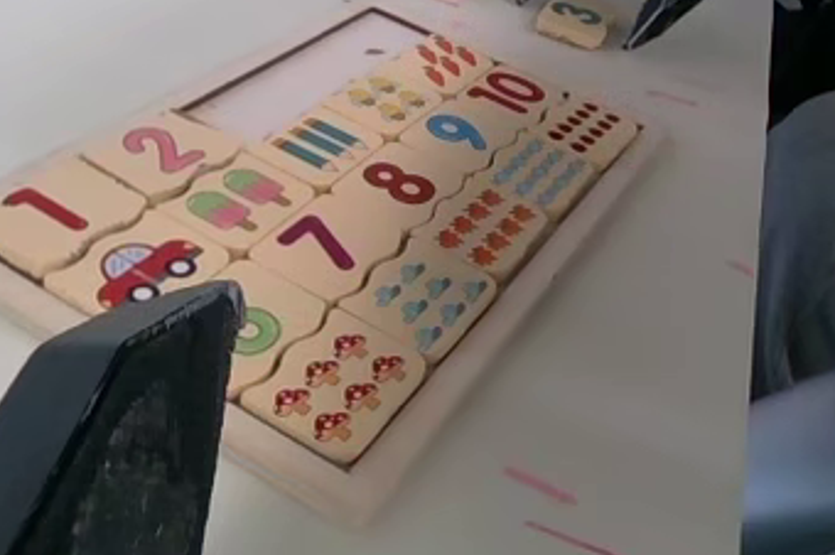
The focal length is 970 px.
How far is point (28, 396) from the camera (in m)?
0.07
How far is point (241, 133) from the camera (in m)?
0.28
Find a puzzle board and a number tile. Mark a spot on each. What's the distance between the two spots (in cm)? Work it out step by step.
Puzzle board: at (394, 185), depth ≈ 27.0 cm
Number tile: at (340, 386), depth ≈ 20.8 cm
Offset in the image plane ≈ 4.5 cm
Depth offset = 27.0 − 20.8 = 6.2 cm
Total distance = √(offset in the image plane² + depth offset²) = √(4.5² + 6.2²) = 7.7 cm
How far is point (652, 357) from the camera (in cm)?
24.7
